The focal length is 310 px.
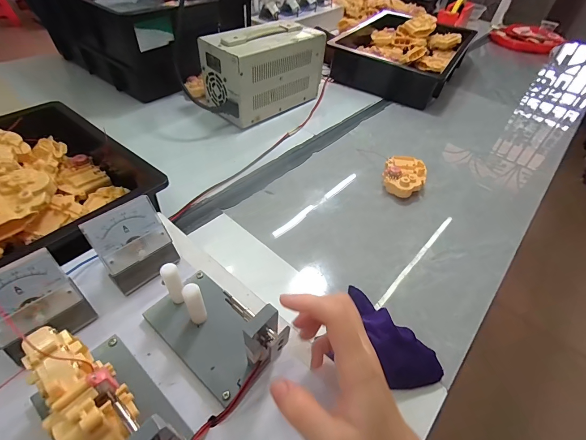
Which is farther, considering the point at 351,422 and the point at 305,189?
the point at 305,189

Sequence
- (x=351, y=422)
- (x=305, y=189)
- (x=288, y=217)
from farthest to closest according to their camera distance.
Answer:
1. (x=305, y=189)
2. (x=288, y=217)
3. (x=351, y=422)

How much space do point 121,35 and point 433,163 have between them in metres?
0.66

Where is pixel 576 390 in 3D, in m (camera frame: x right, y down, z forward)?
(0.993, 0.597, 1.069)

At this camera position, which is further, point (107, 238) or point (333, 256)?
point (333, 256)

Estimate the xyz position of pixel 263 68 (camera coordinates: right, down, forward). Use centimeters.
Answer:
(-5.8, -30.5, 61.4)

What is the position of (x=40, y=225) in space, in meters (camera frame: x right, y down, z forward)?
(-0.312, 0.007, 0.379)

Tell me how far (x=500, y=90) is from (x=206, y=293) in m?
1.01

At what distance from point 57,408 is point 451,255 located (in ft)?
1.58

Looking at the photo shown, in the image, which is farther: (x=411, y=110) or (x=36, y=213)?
(x=411, y=110)

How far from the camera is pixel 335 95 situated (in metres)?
0.79

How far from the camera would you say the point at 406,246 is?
1.559 ft

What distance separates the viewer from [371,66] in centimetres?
77.9

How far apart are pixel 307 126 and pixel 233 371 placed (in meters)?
0.56

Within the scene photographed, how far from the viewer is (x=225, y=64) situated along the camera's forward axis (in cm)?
58.6

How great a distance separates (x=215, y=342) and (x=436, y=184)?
483 millimetres

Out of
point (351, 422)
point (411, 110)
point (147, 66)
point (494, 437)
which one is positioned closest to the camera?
point (351, 422)

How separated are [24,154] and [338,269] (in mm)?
496

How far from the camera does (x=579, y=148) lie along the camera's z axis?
2089 millimetres

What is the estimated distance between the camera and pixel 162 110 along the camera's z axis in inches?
27.49

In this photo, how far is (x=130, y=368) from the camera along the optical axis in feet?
0.88

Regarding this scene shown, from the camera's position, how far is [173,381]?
264 mm

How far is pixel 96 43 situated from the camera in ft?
2.12
